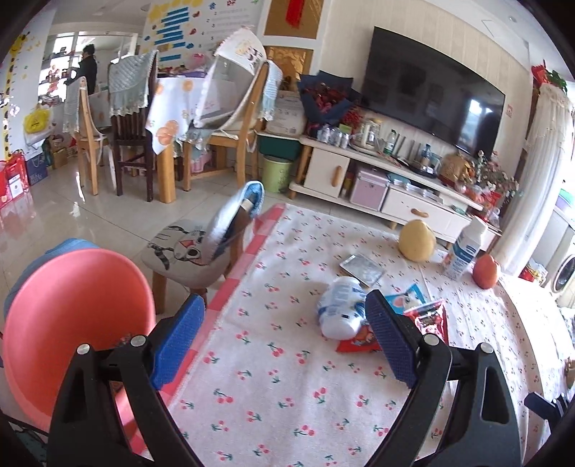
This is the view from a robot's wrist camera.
Check: the surface at <247, 396> nearer than 30 cm to camera? Answer yes or no. -> Yes.
Check: the surface at <353, 160> nearer than 70 cm to camera? Answer yes or no. -> No.
Check: the surface at <387, 379> nearer than 41 cm to camera? Answer yes or no. -> Yes.
Check: the surface at <298, 93> nearer than 90 cm to camera? Answer yes or no. -> No.
